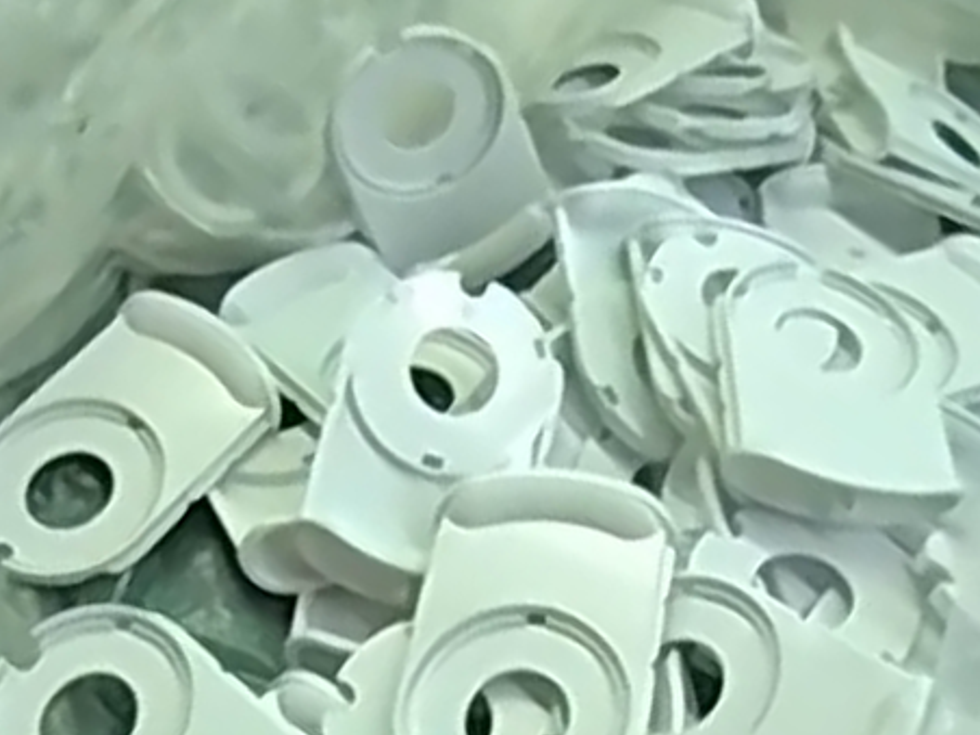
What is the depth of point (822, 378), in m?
0.409
